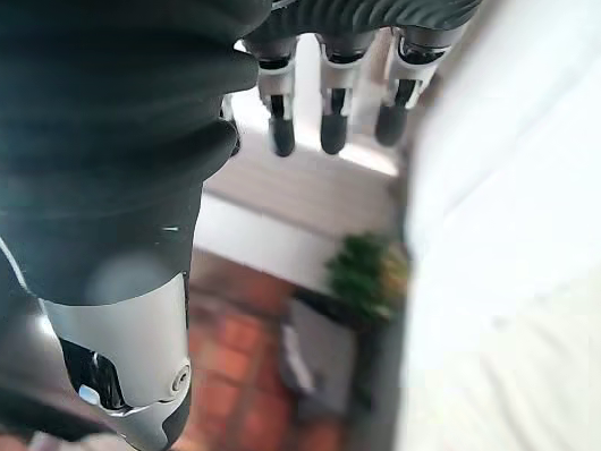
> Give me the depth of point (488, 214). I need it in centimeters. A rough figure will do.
It's roughly 84 cm from the lens.
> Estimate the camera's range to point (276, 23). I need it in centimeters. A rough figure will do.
I'd say 9 cm.
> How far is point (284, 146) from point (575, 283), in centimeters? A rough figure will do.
Best guess: 53 cm.
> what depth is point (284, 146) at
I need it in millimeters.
234 mm, roughly.
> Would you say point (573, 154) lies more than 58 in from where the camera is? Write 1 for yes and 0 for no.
0
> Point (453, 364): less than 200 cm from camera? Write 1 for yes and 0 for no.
1
